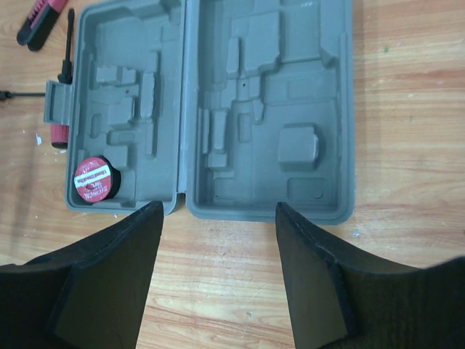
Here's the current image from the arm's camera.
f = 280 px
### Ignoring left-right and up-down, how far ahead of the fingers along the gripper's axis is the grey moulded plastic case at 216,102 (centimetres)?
About 11.2cm

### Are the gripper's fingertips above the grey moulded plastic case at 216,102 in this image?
No

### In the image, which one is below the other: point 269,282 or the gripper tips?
Point 269,282

